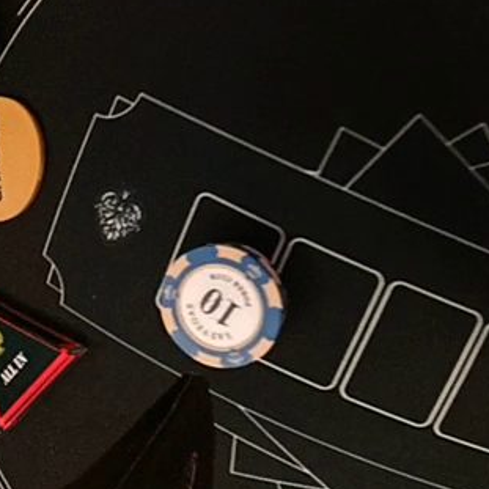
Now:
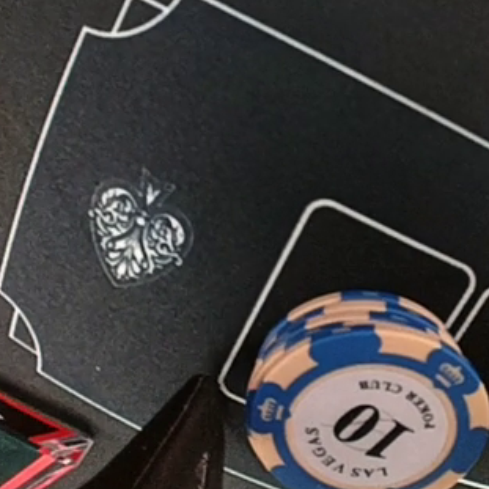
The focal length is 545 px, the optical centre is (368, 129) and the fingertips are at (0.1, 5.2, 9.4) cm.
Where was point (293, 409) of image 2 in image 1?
[179, 291]
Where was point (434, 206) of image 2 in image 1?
[259, 194]
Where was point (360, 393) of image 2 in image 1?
[211, 282]
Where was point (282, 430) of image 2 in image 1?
[175, 305]
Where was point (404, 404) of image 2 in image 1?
[233, 289]
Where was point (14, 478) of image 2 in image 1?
[40, 377]
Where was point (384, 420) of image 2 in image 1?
[224, 299]
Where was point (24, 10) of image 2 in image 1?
[65, 105]
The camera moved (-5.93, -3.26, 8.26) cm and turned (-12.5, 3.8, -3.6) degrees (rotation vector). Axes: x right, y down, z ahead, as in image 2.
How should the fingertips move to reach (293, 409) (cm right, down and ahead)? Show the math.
Same point in image 1: (179, 291)
Lens distortion: significant, but it mostly cancels in the depth
With the camera's turn undone = (179, 291) rotated by (12.5, -3.8, 3.6) degrees = (139, 157)
Shift in y = 157 - 409 = -252 px
Pixels from centre = 157 - 129 = 28 px
Depth = (focal length × move down - pixels from centre × move ahead) / shift = (545 × (-3.26) - 28 × 8.26) / (-252) = (-1776.7 - 231.28) / (-252) = -2007.98 / (-252) = 8.0 cm
Right of the camera ≈ -1.2 cm
Down from the camera ≈ 4.6 cm
From the fingertips = (right, down, depth) - fingertips = (-1.2, 4.6, 8.0) - (0.1, 5.2, 9.4) = (-1.3, -0.6, -1.4) cm
Between the fingers? maybe
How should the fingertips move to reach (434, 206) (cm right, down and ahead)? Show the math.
Same point in image 1: (259, 194)
Lens distortion: small
With the camera's turn undone = (259, 194) rotated by (12.5, -3.8, 3.6) degrees = (221, 66)
Shift in x = 221 - 434 = -213 px
Pixels from centre = 221 - 368 = -147 px
Depth = (focal length × move right - pixels from centre × move ahead) / shift = (545 × (-5.93) - (-147) × 8.26) / (-213) = (-3231.85 - (-1214.22)) / (-213) = -2017.63 / (-213) = 9.5 cm
Right of the camera = (x - centre x) × depth / focal length = (434 - 368) × 9.5 / 545 = 1.2 cm
Down from the camera = (y - centre y) × depth / focal length = (206 - 129) × 9.5 / 545 = 1.3 cm
From the fingertips = (right, down, depth) - fingertips = (1.2, 1.3, 9.5) - (0.1, 5.2, 9.4) = (1.1, -3.9, 0.1) cm
Between the fingers? no
